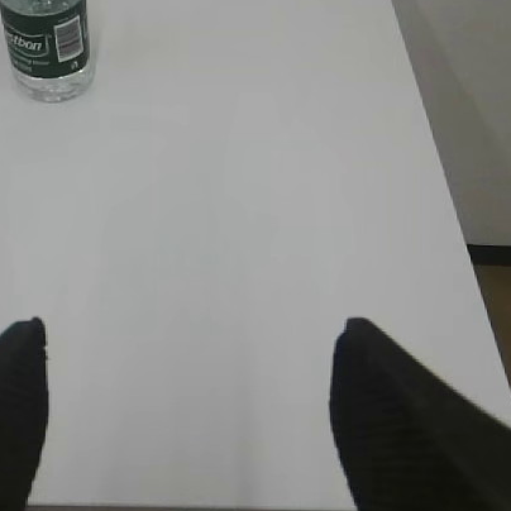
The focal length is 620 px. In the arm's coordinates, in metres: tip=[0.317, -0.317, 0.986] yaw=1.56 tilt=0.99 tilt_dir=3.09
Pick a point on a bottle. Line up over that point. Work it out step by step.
Bottle: pixel (43, 20)
Spot straight below the gripper: (151, 501)
Error right in the image ≈ -0.076 m
Error up in the image ≈ 0.280 m
Image right, in the arm's axes = (cos(yaw), sin(yaw)) = (cos(1.56), sin(1.56)) = (0.011, 1.000)
Image up, in the arm's axes = (-sin(yaw), cos(yaw)) = (-1.000, 0.011)
Move = error right × image right + error up × image up = -0.076 × (0.011, 1.000) + 0.280 × (-1.000, 0.011) = (-0.281, -0.073) m
Target = tip + move = (0.317, -0.317) + (-0.281, -0.073) = (0.036, -0.390) m
Distance to move = √((-0.281)² + (-0.073)²) = 0.290 m
Lined up to begin with (within 0.02 m)? 0.290 ≥ 0.02, so no
